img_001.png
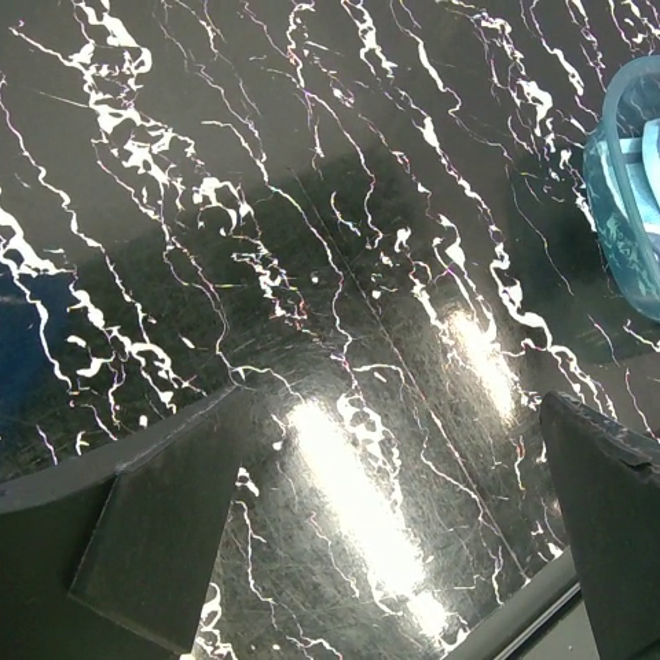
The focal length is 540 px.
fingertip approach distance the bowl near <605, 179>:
12.7in
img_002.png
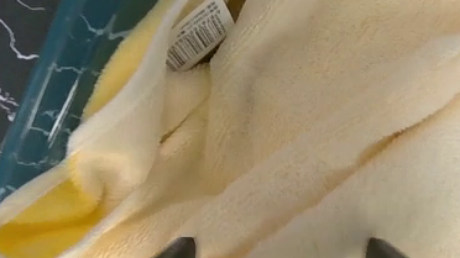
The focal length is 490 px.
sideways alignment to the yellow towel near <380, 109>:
1.1in to the right
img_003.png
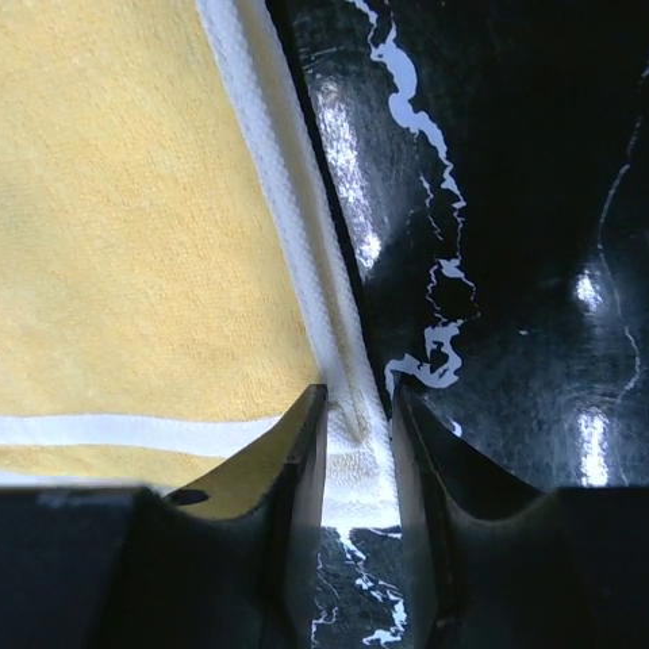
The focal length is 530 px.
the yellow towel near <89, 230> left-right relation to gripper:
left
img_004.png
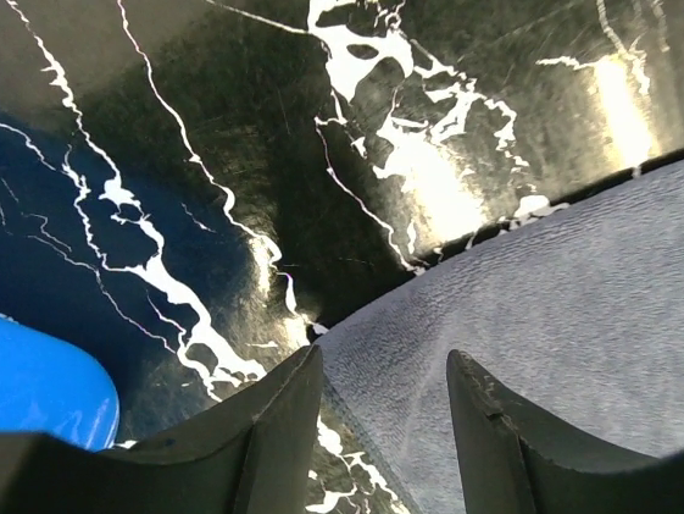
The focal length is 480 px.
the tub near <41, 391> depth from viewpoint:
5.8in
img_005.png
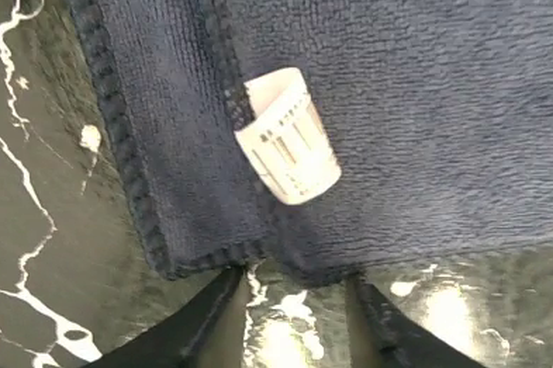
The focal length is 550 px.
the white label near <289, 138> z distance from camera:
4.6in
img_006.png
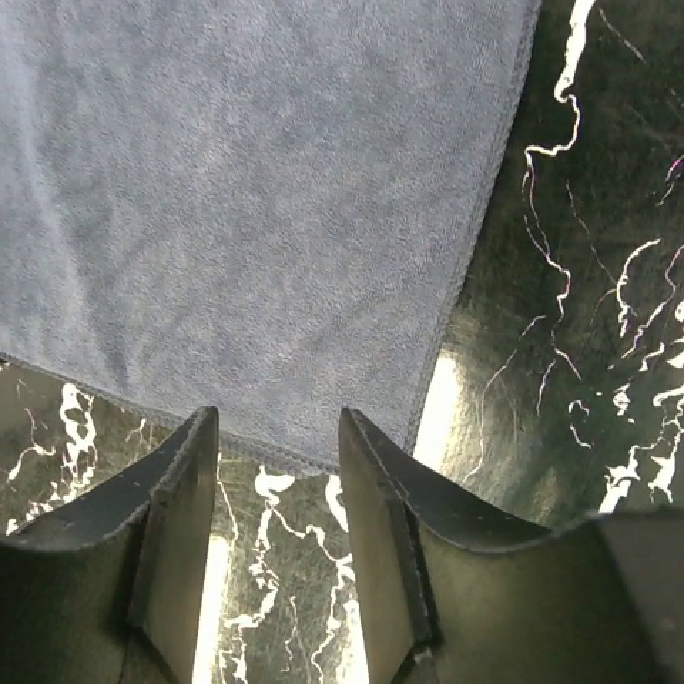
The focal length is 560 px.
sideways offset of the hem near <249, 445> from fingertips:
0.6in to the left
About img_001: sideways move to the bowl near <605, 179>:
7.0in to the right
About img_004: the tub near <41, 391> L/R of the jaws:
left
